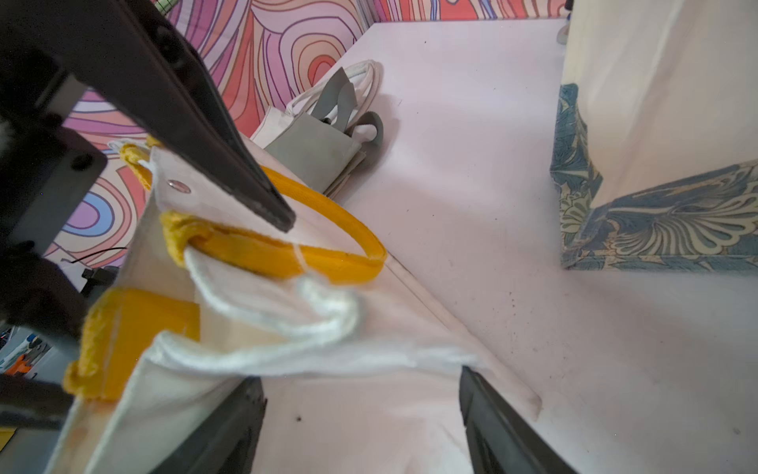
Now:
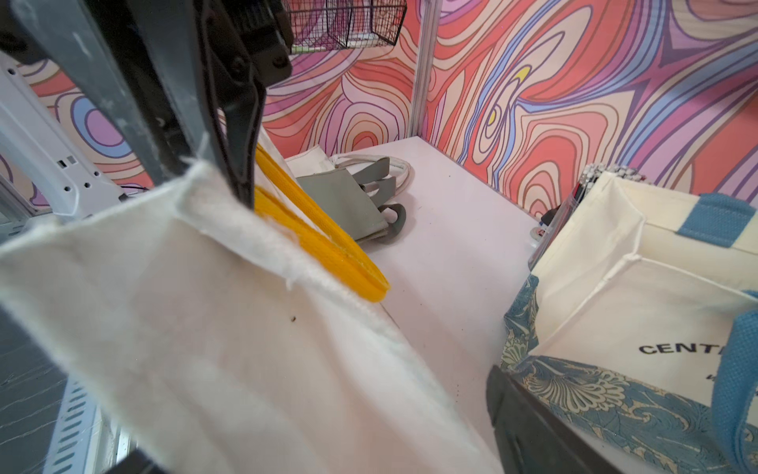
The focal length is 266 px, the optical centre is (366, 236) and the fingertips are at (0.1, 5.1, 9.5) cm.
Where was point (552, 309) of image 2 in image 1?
[607, 113]
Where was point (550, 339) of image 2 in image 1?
[620, 162]
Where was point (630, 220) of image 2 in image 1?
out of view
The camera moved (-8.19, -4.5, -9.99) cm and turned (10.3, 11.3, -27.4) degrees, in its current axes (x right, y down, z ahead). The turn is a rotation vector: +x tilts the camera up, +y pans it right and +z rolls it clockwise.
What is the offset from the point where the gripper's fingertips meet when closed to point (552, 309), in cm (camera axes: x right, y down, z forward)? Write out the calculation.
Same point in image 1: (607, 113)
Lens distortion: small, but non-square pixels can throw off triangulation
Depth ≈ 27.7 cm
Right of the camera ≈ 19.4 cm
Down from the camera ≈ 7.1 cm
Offset = (right, down, depth) − fingertips = (19.4, 7.1, 27.7) − (0.1, 5.1, 9.5) = (19.3, 2.0, 18.2) cm
Between the fingers? no
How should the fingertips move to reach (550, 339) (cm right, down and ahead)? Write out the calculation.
Same point in image 1: (620, 162)
Lens distortion: small, but non-square pixels can throw off triangulation
Depth ≈ 25.7 cm
Right of the camera ≈ 17.9 cm
Down from the camera ≈ 9.2 cm
Offset = (right, down, depth) − fingertips = (17.9, 9.2, 25.7) − (0.1, 5.1, 9.5) = (17.8, 4.1, 16.2) cm
Between the fingers? no
